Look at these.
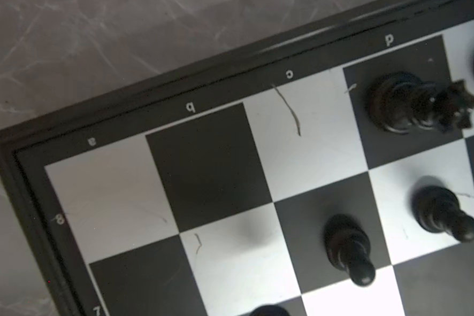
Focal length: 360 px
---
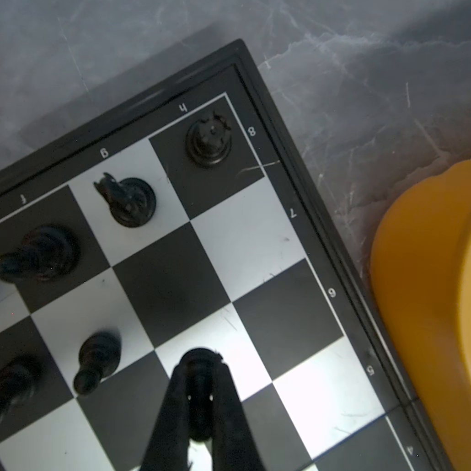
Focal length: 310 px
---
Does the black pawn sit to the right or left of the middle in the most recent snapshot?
left
